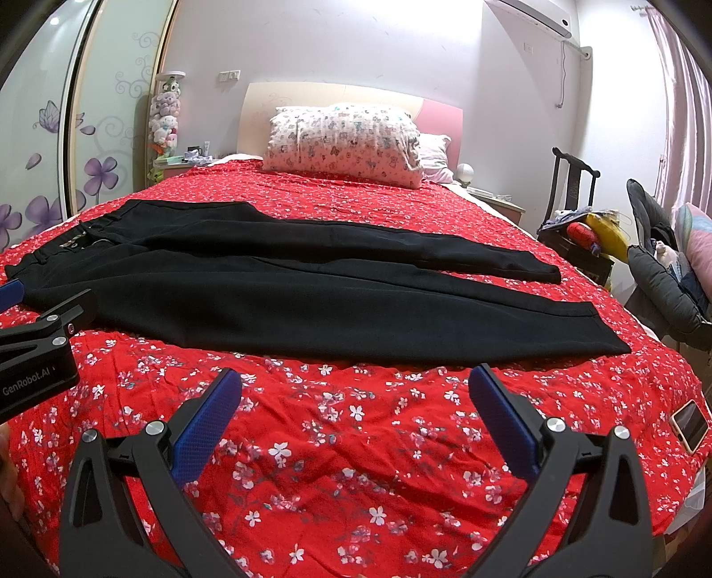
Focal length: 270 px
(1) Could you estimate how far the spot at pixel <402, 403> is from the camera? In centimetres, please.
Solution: It's about 15.9 cm away.
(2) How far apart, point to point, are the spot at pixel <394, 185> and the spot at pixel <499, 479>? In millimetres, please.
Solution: roughly 1179 mm
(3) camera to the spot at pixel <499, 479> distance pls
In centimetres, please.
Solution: That's 11.3 cm.
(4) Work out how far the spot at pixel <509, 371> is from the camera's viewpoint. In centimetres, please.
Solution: Close to 20.7 cm.
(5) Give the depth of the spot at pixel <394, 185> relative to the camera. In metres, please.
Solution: It's about 1.142 m away.
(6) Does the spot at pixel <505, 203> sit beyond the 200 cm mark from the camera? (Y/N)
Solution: N
